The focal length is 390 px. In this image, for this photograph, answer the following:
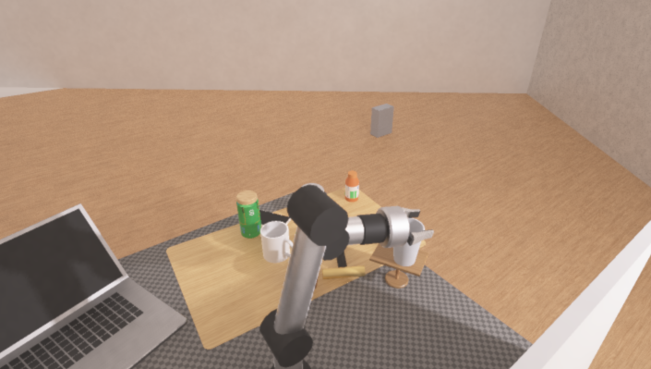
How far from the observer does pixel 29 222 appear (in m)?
2.339

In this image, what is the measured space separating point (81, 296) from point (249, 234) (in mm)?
422

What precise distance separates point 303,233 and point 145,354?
1.647 feet

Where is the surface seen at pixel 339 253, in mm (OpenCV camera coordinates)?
(27, 127, 707)

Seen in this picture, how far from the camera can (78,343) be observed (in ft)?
2.806

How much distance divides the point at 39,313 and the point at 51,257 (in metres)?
0.120

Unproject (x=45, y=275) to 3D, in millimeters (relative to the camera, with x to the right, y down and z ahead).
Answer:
(-630, 204, 910)

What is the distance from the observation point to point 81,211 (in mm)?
986

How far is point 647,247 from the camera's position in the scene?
20.98 inches

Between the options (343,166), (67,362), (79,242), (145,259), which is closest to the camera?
(67,362)

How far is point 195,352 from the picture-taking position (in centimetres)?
84.4

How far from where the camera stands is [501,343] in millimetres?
842

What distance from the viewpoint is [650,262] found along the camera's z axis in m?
1.970

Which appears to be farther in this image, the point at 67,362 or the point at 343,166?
the point at 343,166

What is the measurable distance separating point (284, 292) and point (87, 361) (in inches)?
19.37

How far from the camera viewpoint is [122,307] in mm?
937

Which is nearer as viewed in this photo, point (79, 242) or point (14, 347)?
point (14, 347)
